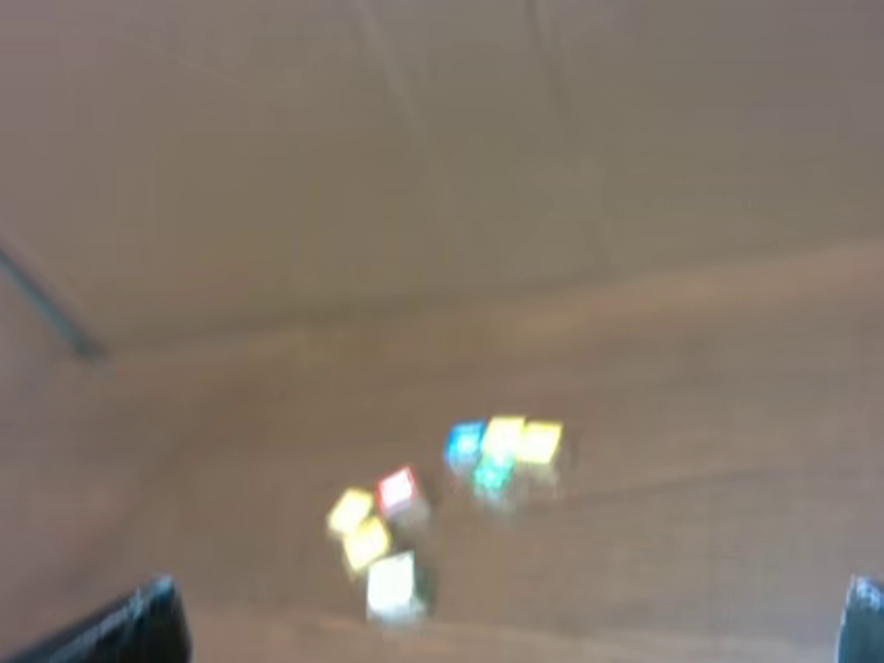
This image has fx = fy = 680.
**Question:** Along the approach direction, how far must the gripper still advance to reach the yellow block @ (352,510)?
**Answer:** Estimated 347 millimeters.

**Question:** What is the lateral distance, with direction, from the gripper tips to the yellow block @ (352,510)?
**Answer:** Looks like 121 millimeters left.

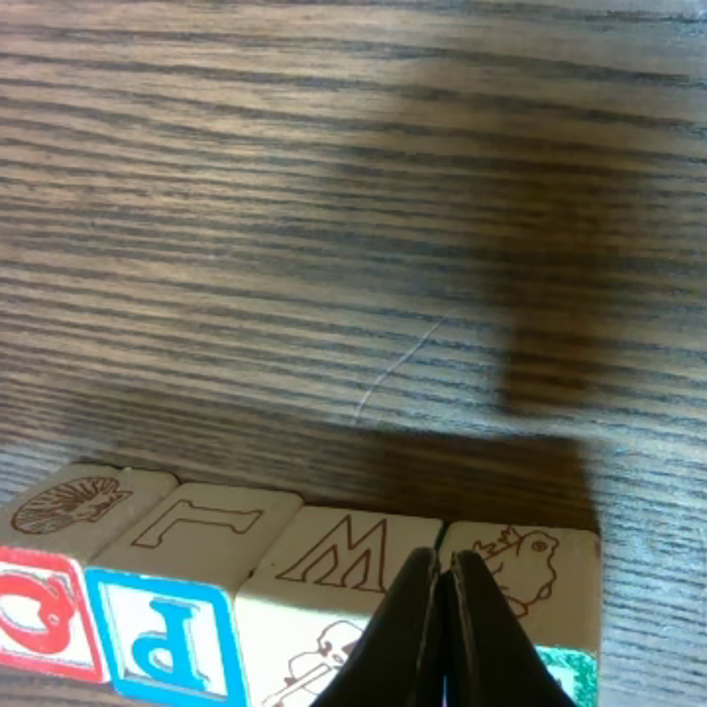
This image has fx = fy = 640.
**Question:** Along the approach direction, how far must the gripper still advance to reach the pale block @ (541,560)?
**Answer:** Estimated 16 millimeters.

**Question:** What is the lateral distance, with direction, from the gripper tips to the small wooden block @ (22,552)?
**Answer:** Looks like 77 millimeters left.

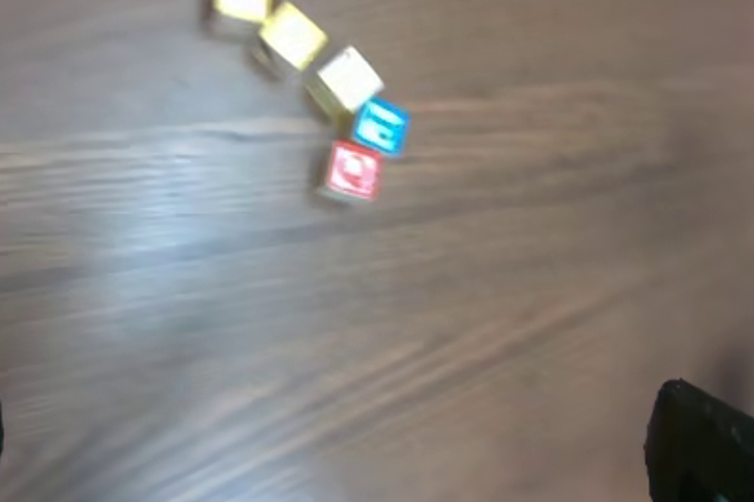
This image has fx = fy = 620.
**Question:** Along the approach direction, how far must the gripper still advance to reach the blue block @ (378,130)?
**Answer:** Estimated 296 millimeters.

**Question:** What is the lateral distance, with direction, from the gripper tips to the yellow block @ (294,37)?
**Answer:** Looks like 13 millimeters left.

